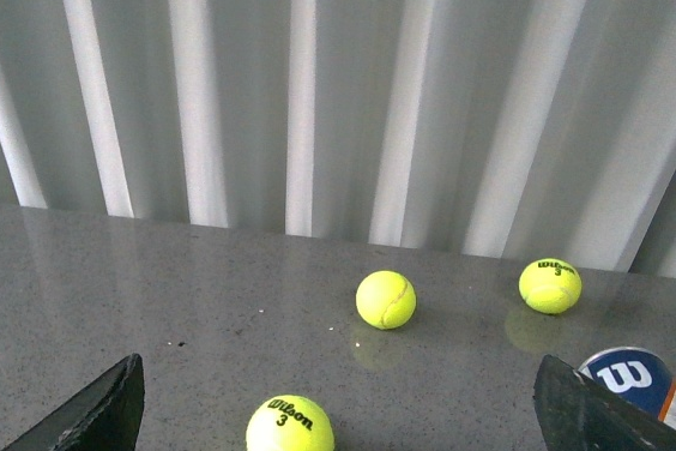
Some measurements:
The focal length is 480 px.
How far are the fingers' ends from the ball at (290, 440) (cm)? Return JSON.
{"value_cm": 26.7}
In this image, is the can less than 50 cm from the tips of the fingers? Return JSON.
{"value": true}
